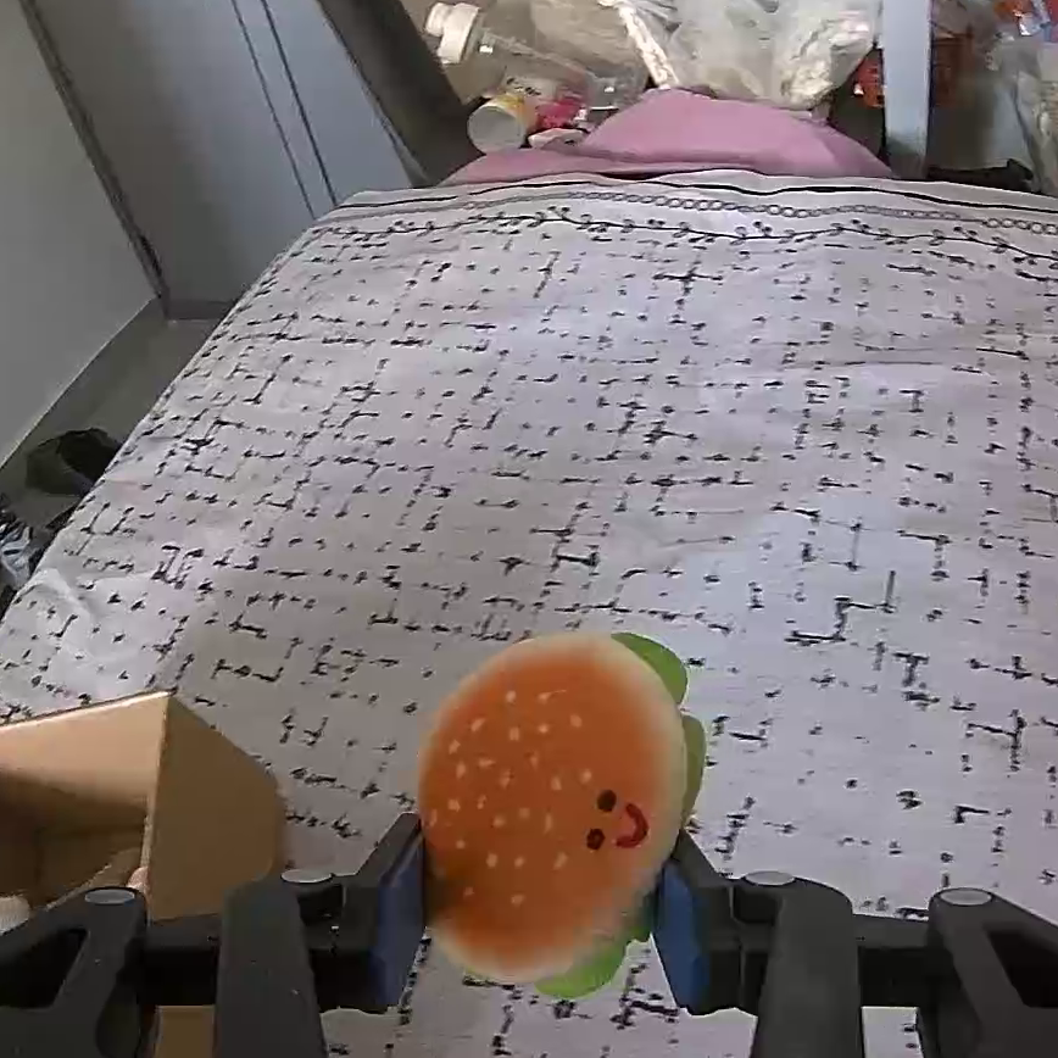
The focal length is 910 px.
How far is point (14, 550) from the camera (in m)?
1.23
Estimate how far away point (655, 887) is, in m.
0.12
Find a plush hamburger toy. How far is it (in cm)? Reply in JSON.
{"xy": [558, 763], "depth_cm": 11.8}
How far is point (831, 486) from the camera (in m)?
0.42
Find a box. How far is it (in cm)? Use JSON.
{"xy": [43, 824], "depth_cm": 39.3}
